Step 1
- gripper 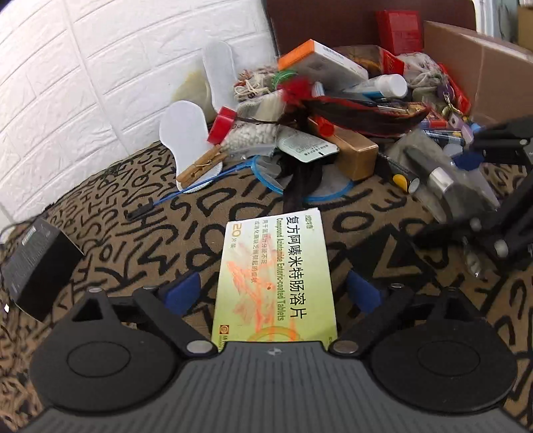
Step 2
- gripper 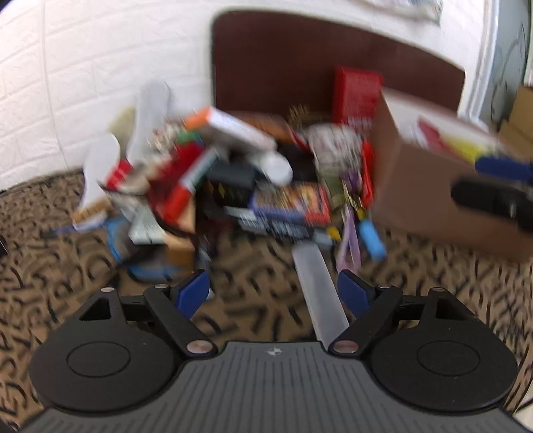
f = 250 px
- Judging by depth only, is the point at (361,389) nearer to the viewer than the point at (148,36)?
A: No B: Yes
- B
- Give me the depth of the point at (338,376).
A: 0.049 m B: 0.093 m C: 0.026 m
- A
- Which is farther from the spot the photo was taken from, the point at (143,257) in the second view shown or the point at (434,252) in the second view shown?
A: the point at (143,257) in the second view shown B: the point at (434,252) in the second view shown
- B
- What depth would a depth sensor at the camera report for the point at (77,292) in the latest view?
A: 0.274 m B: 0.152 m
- B
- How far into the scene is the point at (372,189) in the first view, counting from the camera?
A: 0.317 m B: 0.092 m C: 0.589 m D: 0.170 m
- D
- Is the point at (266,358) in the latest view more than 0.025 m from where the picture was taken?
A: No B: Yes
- B
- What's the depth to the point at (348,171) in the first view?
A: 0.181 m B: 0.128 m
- A
